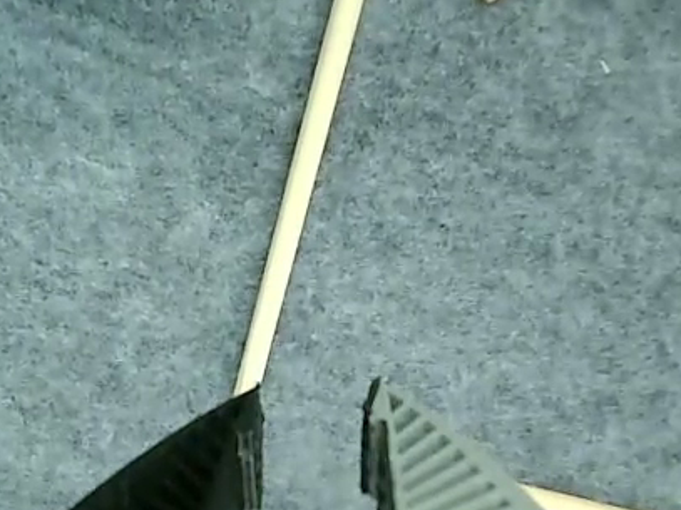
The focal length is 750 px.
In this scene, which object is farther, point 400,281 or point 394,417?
point 400,281

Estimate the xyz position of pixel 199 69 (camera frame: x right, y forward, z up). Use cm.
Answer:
(-2.8, 15.2, 3.7)

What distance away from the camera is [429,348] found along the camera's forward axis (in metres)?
0.174

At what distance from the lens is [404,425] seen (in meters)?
0.117

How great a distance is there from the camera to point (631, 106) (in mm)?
157

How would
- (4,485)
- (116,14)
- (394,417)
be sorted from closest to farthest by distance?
(394,417), (116,14), (4,485)

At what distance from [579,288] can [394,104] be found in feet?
0.190

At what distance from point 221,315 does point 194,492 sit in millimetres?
70

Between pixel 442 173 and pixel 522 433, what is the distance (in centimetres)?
6.7

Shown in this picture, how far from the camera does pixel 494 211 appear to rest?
0.536 ft

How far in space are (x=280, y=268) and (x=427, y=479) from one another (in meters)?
0.072

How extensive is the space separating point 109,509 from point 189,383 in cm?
7.9

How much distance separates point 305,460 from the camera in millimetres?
183

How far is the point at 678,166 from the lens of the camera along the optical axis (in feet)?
0.530

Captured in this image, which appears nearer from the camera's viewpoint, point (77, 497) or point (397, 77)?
point (397, 77)

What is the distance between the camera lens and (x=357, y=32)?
0.151 m

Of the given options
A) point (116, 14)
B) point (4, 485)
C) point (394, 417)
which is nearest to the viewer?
point (394, 417)

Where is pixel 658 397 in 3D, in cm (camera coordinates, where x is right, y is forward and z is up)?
(7.3, 18.0, -3.3)

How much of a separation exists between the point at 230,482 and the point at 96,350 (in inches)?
2.82

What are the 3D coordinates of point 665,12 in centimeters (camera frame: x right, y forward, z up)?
(6.1, 15.2, 4.6)

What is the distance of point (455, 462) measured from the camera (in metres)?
0.107

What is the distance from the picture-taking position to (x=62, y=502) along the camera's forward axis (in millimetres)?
186
